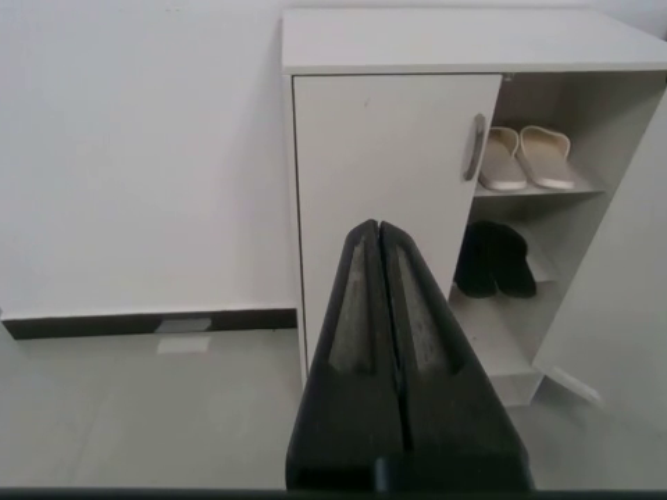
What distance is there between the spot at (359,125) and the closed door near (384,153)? around 5.5 cm
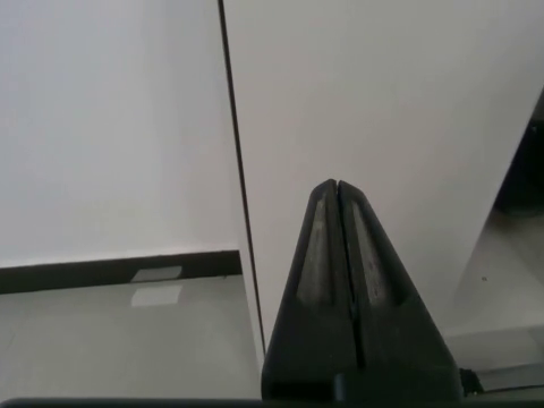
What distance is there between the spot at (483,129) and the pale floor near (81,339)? around 75.8 cm
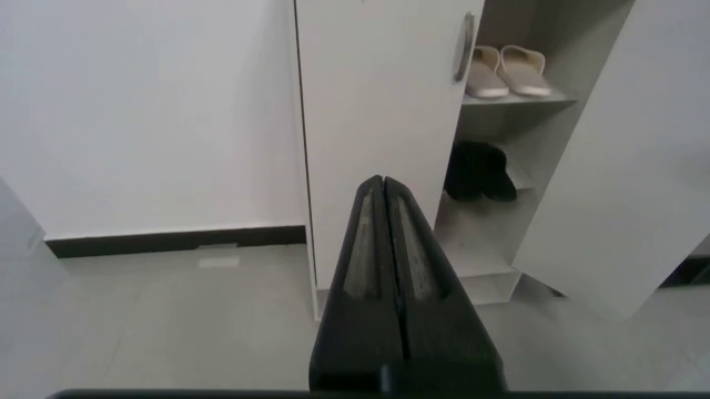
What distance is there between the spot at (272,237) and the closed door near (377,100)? around 63.5 cm
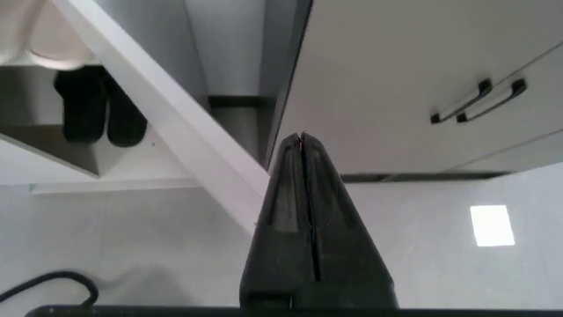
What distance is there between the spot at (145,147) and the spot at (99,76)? around 27.7 cm
